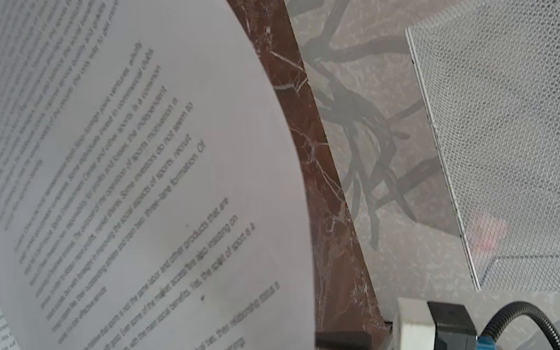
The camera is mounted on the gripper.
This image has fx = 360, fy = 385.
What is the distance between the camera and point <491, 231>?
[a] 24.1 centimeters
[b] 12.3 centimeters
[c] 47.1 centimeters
c
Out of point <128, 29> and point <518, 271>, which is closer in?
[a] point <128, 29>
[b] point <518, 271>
a
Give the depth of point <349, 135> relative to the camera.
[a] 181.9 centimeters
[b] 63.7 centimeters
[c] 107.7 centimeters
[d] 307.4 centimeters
b
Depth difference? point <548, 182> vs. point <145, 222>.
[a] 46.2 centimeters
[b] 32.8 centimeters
b
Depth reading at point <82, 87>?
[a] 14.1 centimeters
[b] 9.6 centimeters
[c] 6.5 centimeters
a
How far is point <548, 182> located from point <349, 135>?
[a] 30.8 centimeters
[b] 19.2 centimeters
a
